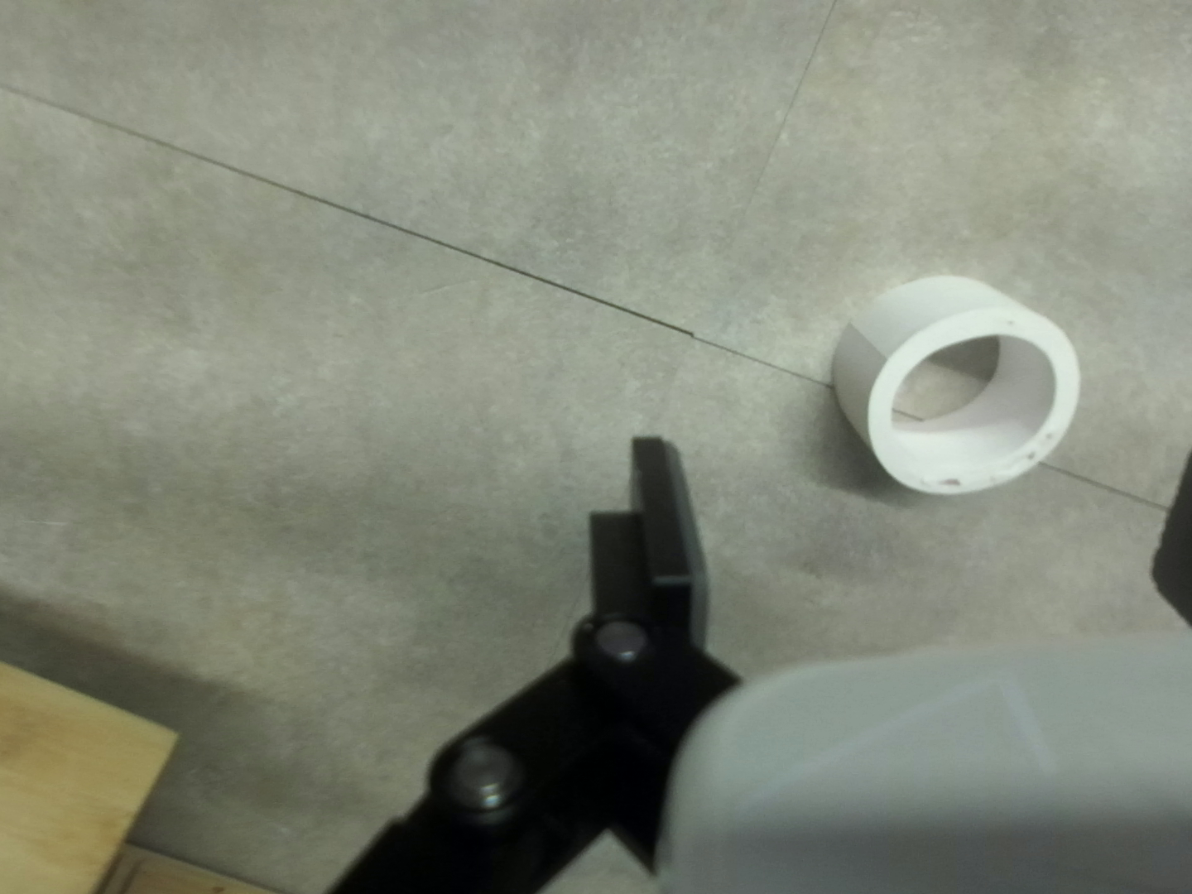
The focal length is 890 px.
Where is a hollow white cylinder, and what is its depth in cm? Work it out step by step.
Pixel: (961, 451)
Edges: (893, 289), (1025, 471)
Apparent size = sqrt((1025 - 893)^2 + (471 - 289)^2) = 225 px
True size ≈ 7.3 cm
Distance = focal length * true size / apparent size = 890 * 7.3 / 225 = 28.9 cm
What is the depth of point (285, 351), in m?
0.303
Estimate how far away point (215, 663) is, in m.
0.356
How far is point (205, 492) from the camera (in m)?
0.325
